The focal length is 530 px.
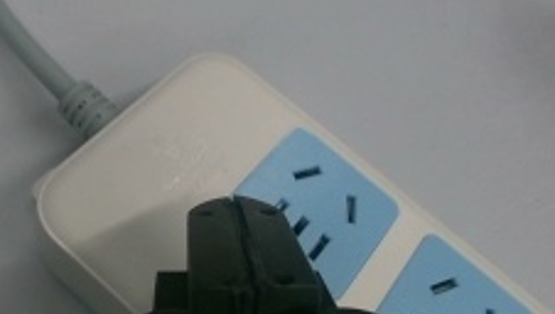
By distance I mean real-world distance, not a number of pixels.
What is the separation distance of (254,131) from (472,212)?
90 mm

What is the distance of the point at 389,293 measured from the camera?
126 mm

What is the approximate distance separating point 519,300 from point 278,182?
0.213ft

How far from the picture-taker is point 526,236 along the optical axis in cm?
19.0

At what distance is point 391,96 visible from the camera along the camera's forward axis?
0.657 ft

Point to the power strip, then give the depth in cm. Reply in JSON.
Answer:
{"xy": [349, 283], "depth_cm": 12.4}

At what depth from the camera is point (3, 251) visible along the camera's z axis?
0.126 meters

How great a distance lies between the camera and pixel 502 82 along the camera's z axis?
0.733 ft

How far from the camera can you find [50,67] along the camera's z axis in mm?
143

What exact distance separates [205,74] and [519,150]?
0.126 meters

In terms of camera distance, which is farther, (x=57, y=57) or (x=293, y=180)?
(x=57, y=57)

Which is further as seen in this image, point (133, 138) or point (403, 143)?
point (403, 143)

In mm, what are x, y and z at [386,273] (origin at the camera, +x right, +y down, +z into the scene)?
(25, 27, 129)

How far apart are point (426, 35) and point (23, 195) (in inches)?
6.33

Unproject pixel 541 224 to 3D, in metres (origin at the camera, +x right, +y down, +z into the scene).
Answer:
(0.087, 0.023, 0.195)

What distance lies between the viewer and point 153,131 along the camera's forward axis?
0.412 ft

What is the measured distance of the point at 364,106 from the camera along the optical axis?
0.193 m

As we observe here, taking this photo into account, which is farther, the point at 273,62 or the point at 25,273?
the point at 273,62
